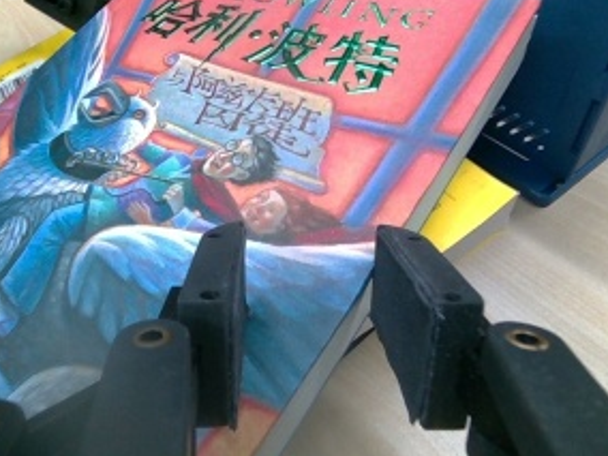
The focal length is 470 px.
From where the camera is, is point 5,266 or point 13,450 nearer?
point 13,450

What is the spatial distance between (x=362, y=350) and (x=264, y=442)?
95 mm

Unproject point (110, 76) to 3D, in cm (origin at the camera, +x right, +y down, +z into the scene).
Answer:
(-7.4, -5.8, 17.3)

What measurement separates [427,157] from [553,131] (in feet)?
0.31

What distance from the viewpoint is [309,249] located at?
0.333 ft

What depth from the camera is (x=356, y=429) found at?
6.22 inches

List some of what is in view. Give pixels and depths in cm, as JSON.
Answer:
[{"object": "red book", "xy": [170, 193], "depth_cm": 12.8}]

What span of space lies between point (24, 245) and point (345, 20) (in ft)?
0.42

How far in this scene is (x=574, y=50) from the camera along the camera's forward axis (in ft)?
0.50

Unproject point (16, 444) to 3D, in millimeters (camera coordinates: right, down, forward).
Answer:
(-34, 25, 51)

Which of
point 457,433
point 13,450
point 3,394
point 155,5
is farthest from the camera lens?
point 155,5

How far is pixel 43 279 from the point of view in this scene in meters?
0.12

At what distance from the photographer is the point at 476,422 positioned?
0.07 meters

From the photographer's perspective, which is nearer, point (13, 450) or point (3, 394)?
point (13, 450)

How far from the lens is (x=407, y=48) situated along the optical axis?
14.2 centimetres

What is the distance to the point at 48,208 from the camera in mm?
136

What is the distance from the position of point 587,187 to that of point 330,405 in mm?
135

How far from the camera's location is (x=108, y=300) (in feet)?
0.35
